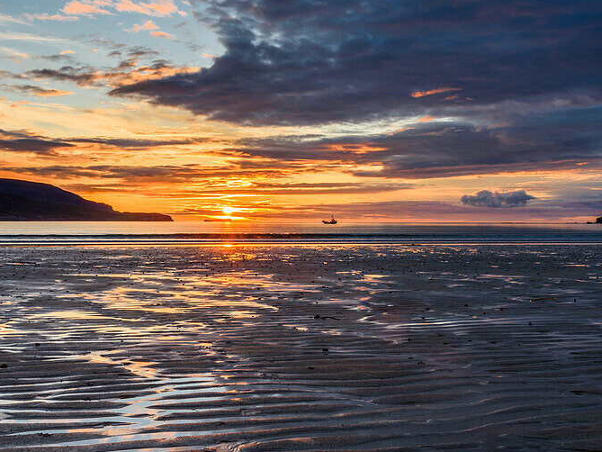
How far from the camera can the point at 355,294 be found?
49.9 feet

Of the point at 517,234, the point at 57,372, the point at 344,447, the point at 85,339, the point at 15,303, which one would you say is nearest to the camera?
the point at 344,447

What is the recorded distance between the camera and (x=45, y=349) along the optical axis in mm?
8166

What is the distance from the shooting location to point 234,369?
23.5 feet

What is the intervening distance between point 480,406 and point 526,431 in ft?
2.47

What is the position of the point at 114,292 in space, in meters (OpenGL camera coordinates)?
(-5.15, -1.85, -15.40)

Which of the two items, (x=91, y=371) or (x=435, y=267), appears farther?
(x=435, y=267)

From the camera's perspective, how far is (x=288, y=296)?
48.1 ft

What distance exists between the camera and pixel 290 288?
16474 mm

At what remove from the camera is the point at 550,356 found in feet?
26.3

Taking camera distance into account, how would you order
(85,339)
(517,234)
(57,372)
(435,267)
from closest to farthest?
(57,372), (85,339), (435,267), (517,234)

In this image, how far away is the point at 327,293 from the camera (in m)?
15.4

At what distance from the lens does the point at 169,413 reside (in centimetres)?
543

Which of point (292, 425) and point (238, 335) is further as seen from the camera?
point (238, 335)

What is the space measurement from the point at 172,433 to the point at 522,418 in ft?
10.9

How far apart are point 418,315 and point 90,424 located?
8.05m

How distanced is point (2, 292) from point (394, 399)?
41.4 feet

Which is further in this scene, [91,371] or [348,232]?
[348,232]

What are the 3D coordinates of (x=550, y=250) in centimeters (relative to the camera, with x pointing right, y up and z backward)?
(1698, -176, -3869)

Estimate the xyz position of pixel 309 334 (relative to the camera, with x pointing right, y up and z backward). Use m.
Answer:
(0.14, -1.88, -9.59)

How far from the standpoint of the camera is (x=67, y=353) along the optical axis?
797cm

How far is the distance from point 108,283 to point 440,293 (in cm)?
1015

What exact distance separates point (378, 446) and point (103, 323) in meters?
7.30
